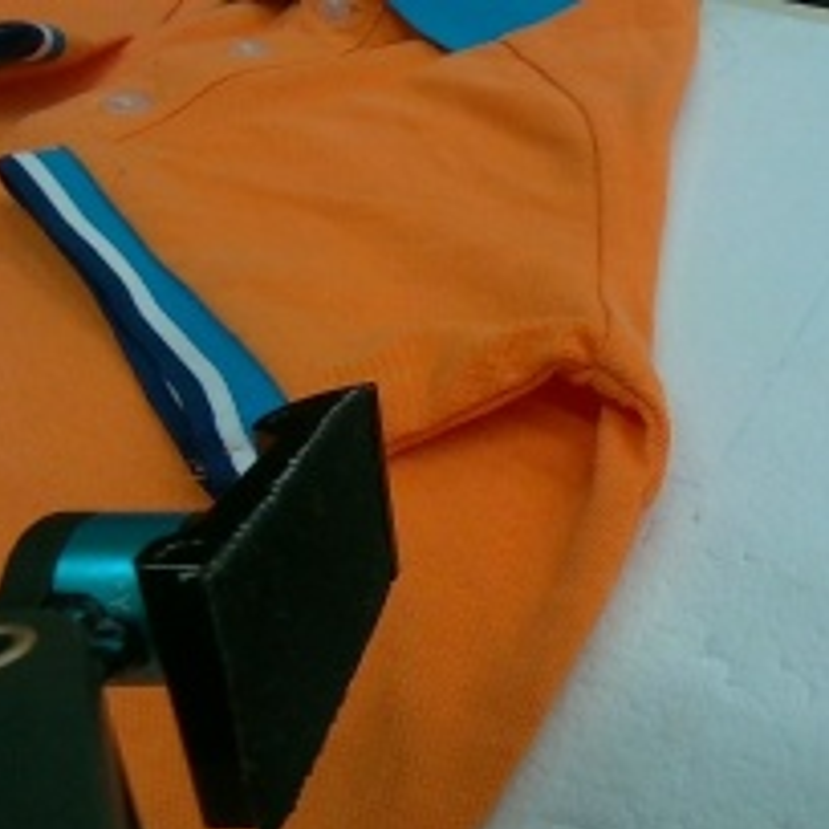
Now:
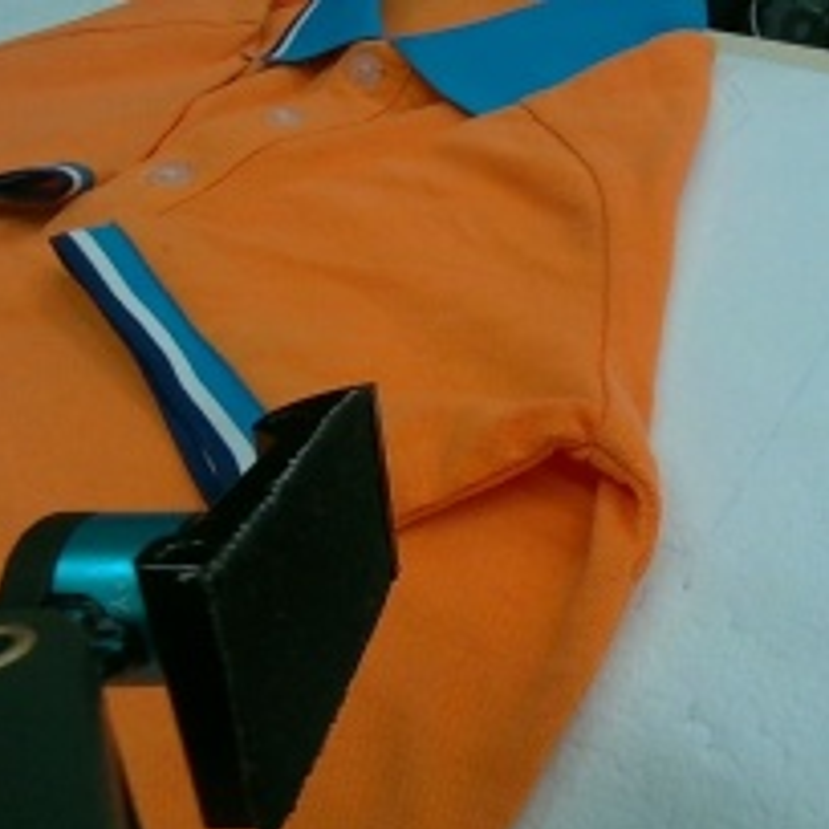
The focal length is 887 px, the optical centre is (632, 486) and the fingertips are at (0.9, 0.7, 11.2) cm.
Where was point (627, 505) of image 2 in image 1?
[633, 431]
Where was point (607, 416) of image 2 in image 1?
[609, 338]
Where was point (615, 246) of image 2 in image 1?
[607, 178]
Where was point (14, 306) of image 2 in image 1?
out of view
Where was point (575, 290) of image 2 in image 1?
[566, 221]
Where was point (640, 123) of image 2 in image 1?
[627, 61]
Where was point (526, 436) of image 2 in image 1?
[522, 359]
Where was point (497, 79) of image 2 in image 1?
[475, 16]
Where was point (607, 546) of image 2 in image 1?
[614, 472]
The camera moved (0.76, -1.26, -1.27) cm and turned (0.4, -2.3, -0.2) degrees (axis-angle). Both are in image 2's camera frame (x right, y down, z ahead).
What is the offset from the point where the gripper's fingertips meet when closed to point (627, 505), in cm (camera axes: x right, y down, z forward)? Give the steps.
In image 1: (633, 431)
Lens distortion: small
With the camera's turn undone = (633, 431) rotated by (-0.4, 2.3, 0.2) degrees = (669, 437)
Shift in y = 437 − 505 = -68 px
Pixels from centre = 437 − 486 = -49 px
Depth = (focal length × move down − pixels from centre × move ahead) ÷ shift = (887 × (-1.26) − (-49) × (-1.27)) ÷ (-68) = (-1117.62 − 62.23) ÷ (-68) = -1179.85 ÷ (-68) = 17.4 cm
Right of the camera = (x − centre x) × depth ÷ focal length = (627 − 632) × 17.4 ÷ 887 = -0.1 cm
Down from the camera = (y − centre y) × depth ÷ focal length = (505 − 486) × 17.4 ÷ 887 = 0.4 cm
Offset = (right, down, depth) − fingertips = (-0.1, 0.4, 17.4) − (0.9, 0.7, 11.2) = (-1.0, -0.3, 6.2) cm
Between the fingers? no
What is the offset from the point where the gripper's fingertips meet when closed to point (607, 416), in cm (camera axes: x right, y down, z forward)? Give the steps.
In image 1: (609, 338)
Lens distortion: small
With the camera's turn undone = (609, 338) rotated by (-0.4, 2.3, 0.2) degrees = (645, 344)
Shift in y = 344 − 416 = -72 px
Pixels from centre = 344 − 486 = -142 px
Depth = (focal length × move down − pixels from centre × move ahead) ÷ shift = (887 × (-1.26) − (-142) × (-1.27)) ÷ (-72) = (-1117.62 − 180.34) ÷ (-72) = -1297.96 ÷ (-72) = 18.0 cm
Right of the camera = (x − centre x) × depth ÷ focal length = (607 − 632) × 18.0 ÷ 887 = -0.5 cm
Down from the camera = (y − centre y) × depth ÷ focal length = (416 − 486) × 18.0 ÷ 887 = -1.4 cm
Offset = (right, down, depth) − fingertips = (-0.5, -1.4, 18.0) − (0.9, 0.7, 11.2) = (-1.4, -2.1, 6.8) cm
Between the fingers? no
